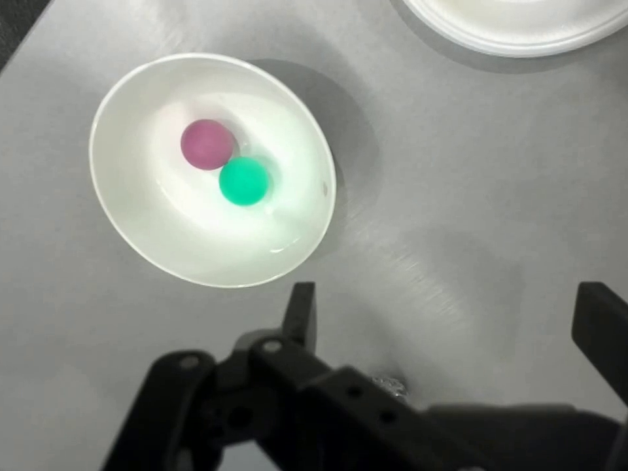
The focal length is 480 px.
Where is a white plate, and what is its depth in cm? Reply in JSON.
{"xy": [221, 244], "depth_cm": 41.5}
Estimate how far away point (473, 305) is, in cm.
46.7
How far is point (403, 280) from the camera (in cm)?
45.9
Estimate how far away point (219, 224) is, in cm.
42.1
